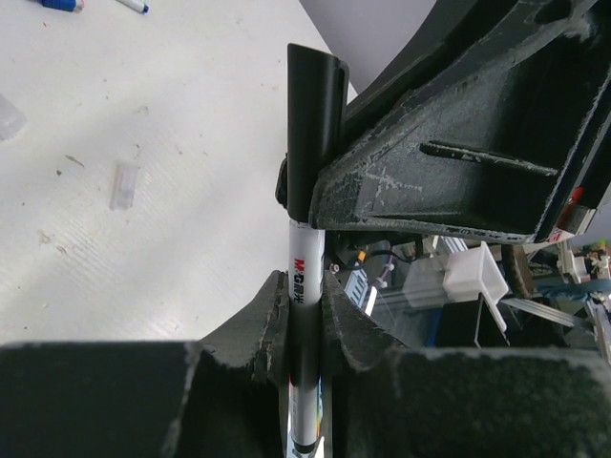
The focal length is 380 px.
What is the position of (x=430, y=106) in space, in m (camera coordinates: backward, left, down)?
(-0.092, -0.031, -0.031)

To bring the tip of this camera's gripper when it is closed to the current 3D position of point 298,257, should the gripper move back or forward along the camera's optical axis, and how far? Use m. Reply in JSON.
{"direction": "back", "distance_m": 0.046}

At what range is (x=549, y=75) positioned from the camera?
0.363 feet

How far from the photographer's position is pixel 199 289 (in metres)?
0.35

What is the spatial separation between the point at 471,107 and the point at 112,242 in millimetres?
288

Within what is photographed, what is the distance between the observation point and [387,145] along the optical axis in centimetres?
9.0

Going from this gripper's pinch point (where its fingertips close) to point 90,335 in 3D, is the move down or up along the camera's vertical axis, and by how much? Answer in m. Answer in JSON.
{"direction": "down", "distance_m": 0.058}

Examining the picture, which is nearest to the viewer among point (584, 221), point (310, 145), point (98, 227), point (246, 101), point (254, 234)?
point (310, 145)

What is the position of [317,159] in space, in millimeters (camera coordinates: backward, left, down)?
(-91, -3, -18)

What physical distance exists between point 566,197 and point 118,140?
1.086 ft

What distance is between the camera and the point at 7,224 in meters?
0.25

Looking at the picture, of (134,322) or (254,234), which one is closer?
(134,322)

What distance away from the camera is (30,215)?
26.4 cm

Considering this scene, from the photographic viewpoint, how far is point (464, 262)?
0.76 meters

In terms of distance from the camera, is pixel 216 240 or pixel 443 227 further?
pixel 216 240

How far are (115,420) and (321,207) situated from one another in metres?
0.07

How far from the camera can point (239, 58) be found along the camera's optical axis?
1.538 feet

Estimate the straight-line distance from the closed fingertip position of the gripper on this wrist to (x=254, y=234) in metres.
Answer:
0.27

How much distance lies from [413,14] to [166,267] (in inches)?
22.14

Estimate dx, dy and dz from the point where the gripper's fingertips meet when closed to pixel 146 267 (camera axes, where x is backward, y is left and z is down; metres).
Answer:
(-0.168, 0.136, 0.012)

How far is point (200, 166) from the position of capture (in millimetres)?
384

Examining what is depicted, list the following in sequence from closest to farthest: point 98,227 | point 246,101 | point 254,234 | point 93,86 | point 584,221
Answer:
1. point 584,221
2. point 98,227
3. point 93,86
4. point 254,234
5. point 246,101

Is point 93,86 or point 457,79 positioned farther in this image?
point 93,86

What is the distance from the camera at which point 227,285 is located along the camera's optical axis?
37.4 centimetres

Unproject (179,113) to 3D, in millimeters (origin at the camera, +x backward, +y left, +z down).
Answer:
(-381, 130, -122)

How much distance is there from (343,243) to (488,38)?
422 mm

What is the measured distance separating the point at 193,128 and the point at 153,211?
10.7 cm
